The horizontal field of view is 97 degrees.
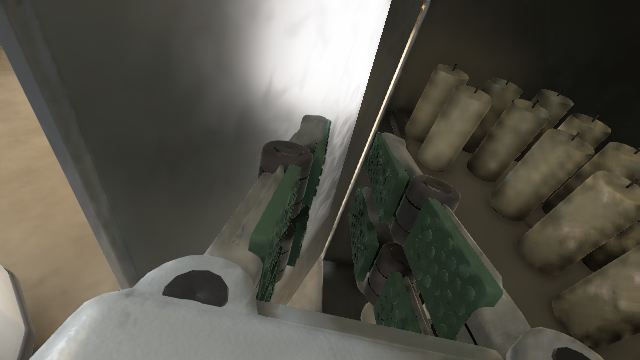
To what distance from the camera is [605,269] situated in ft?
0.65

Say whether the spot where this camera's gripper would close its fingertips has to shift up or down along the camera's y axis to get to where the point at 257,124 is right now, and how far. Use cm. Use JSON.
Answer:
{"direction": "up", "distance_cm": 3.2}

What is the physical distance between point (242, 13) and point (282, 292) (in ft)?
1.40

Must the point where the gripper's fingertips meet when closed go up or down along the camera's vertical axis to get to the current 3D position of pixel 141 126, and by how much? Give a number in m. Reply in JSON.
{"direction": "up", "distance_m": 0.020}

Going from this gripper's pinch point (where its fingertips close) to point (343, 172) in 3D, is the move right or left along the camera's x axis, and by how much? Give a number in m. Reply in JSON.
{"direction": "right", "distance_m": 0.025}

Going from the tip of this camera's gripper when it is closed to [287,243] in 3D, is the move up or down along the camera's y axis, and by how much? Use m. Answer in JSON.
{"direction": "down", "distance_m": 0.018}

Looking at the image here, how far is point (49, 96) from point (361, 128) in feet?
1.11

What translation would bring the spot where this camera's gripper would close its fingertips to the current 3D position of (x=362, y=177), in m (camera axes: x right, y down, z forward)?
(0.069, -0.009, 0.395)

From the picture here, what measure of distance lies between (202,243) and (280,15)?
11.6 cm

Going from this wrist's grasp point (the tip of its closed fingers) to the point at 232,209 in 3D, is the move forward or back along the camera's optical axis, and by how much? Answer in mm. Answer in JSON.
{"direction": "forward", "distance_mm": 34}

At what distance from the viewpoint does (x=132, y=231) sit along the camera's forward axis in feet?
0.34

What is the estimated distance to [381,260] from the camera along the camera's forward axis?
102 millimetres

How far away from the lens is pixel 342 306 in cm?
62.8

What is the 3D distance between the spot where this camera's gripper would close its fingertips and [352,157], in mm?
298

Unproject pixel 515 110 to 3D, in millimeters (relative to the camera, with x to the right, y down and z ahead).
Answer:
(201, -71, 293)

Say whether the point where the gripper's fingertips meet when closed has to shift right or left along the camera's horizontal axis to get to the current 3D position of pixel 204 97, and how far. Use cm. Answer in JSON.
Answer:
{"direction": "left", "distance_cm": 5.0}

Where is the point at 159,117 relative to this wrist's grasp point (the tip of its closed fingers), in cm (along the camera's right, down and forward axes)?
(-5.9, -2.4, -4.0)

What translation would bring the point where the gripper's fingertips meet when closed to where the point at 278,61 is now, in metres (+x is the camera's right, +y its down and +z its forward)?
(-0.028, -0.059, 0.003)

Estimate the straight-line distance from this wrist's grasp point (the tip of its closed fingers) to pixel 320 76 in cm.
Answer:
8.7

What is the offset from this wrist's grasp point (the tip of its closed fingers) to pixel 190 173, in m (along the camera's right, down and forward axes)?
(-0.061, -0.007, -0.014)
